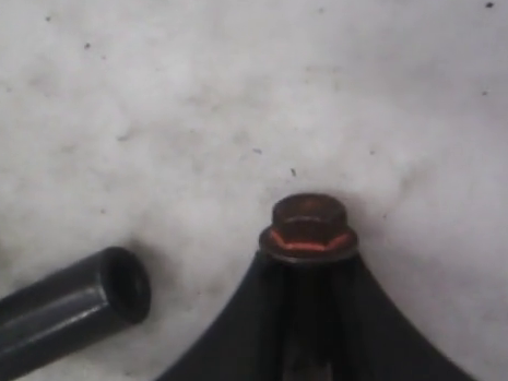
Operator: Ignore everything else; how wide is the rusty hex-head bolt (millimeters)?
Robot: In reality, the rusty hex-head bolt is 17 millimeters wide.
